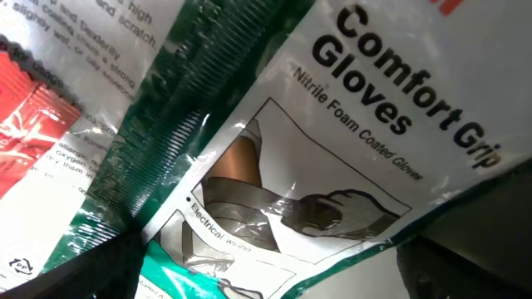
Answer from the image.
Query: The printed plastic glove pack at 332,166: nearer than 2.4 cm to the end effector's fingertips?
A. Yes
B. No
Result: B
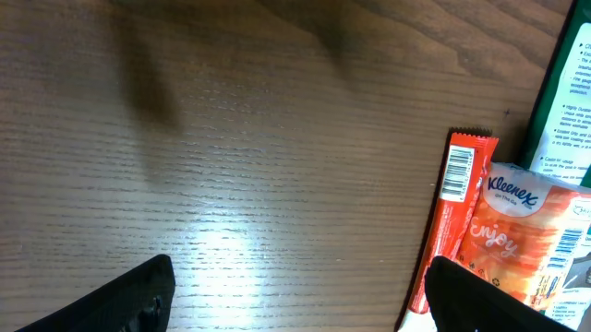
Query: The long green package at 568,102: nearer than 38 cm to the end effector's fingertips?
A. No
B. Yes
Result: B
